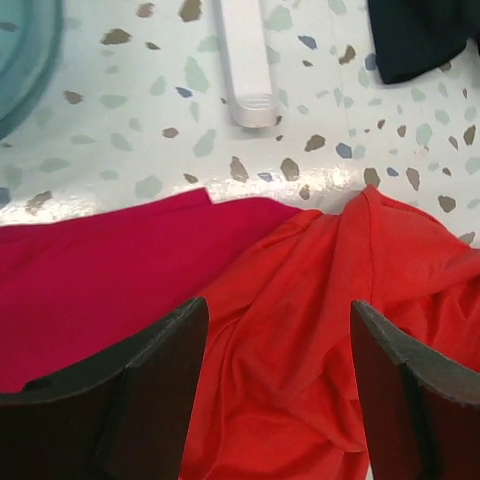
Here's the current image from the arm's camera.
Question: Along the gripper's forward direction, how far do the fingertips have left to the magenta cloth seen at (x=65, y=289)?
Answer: 6.1 centimetres.

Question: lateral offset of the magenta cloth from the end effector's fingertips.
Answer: Left 13.9 centimetres.

